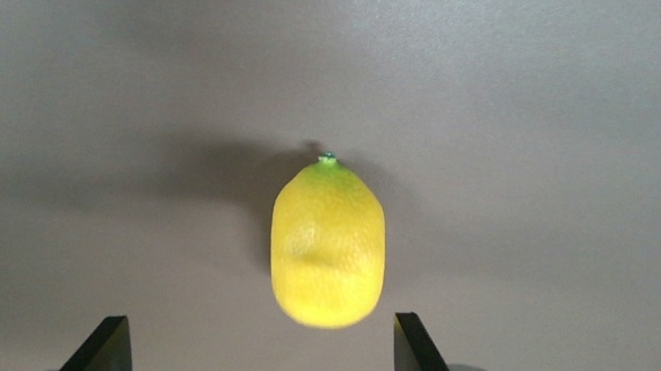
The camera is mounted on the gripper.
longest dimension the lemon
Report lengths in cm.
approx. 8.4 cm
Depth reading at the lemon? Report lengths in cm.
approx. 19.9 cm
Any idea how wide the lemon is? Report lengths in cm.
approx. 5.2 cm
